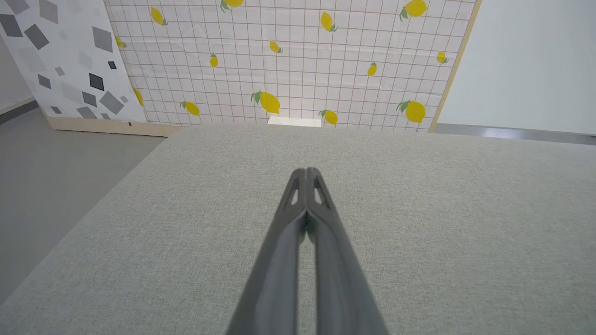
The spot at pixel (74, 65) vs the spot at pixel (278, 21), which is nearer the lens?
the spot at pixel (278, 21)

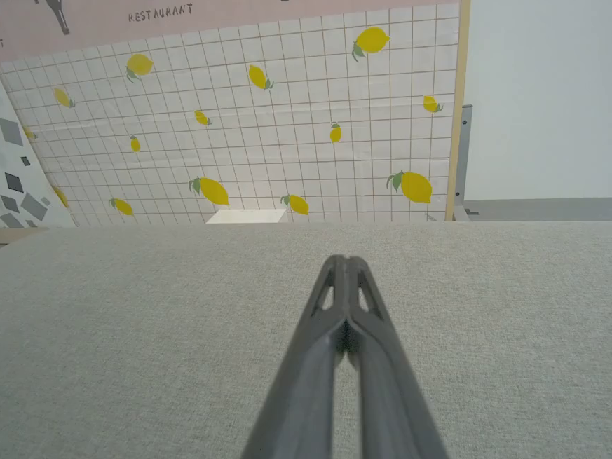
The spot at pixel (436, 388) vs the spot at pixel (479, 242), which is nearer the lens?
the spot at pixel (436, 388)

